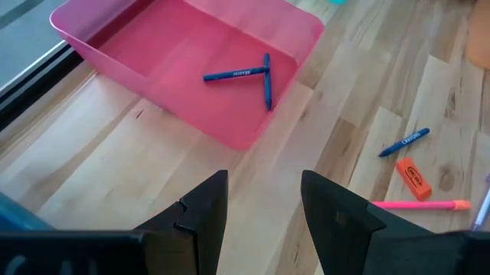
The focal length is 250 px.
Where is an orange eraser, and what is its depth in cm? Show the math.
Location: (409, 171)
Opposite edges: (400, 160), (426, 197)
Span in pixels = √((426 - 400)² + (197 - 160)²) = 45 px
True span ≈ 5.2 cm
Distance = focal length · true span / span in pixels = 250 · 5.2 / 45 = 28.9 cm
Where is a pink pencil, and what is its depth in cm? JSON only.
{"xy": [453, 205], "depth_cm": 28.9}
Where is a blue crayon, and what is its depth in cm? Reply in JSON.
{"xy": [242, 72], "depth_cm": 32.7}
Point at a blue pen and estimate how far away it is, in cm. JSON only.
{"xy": [416, 136], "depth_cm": 32.3}
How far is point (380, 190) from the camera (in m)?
0.29
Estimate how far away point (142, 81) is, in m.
0.25
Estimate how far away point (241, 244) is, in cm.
25.3
